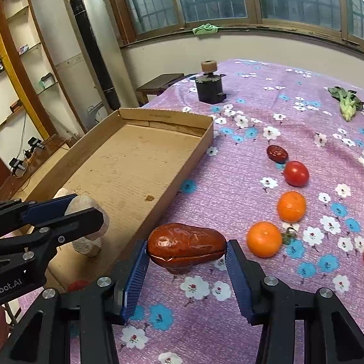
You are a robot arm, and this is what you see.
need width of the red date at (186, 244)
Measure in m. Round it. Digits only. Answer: 0.03
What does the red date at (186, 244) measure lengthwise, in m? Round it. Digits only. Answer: 0.04
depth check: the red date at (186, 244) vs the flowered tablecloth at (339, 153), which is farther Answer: flowered tablecloth
